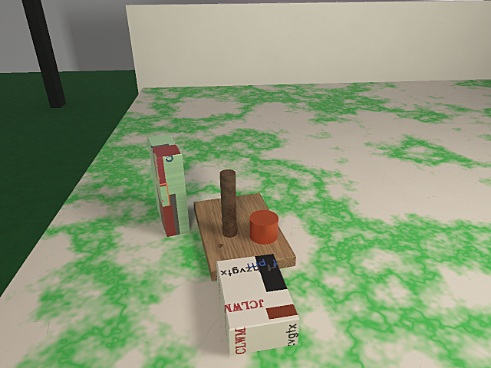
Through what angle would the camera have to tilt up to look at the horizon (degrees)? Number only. 29
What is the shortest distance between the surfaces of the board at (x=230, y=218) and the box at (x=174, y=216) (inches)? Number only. 0.4
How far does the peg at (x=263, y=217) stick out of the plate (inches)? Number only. 0.8
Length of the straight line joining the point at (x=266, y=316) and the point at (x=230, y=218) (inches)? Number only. 4.2
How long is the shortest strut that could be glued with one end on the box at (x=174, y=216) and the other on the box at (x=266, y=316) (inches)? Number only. 3.1
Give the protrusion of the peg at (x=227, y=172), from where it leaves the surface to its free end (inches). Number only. 2.5
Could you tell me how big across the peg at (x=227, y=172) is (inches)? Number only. 0.5
